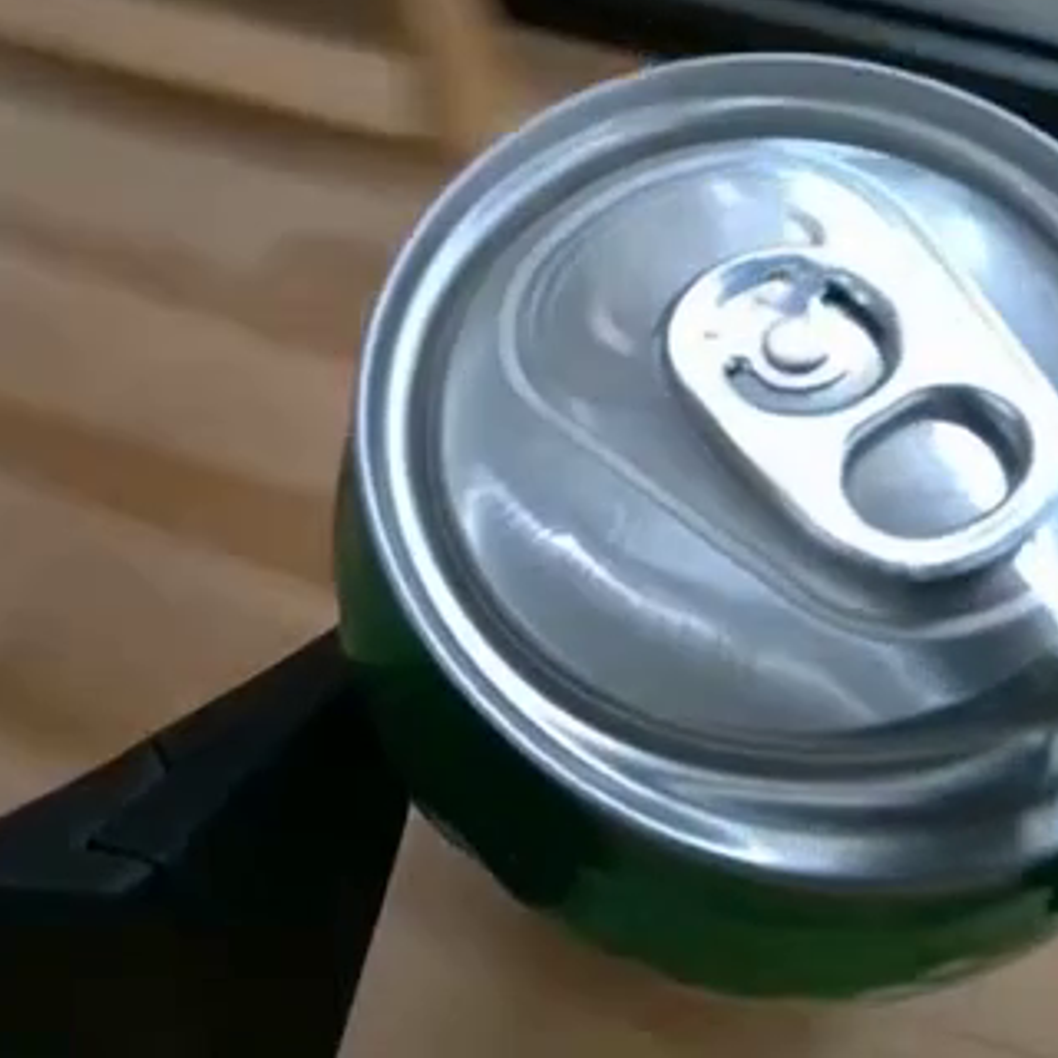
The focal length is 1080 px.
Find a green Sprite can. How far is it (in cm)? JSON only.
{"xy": [801, 533], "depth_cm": 7.5}
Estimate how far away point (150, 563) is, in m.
0.20
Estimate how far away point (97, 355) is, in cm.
21.5
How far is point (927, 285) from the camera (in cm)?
8.3
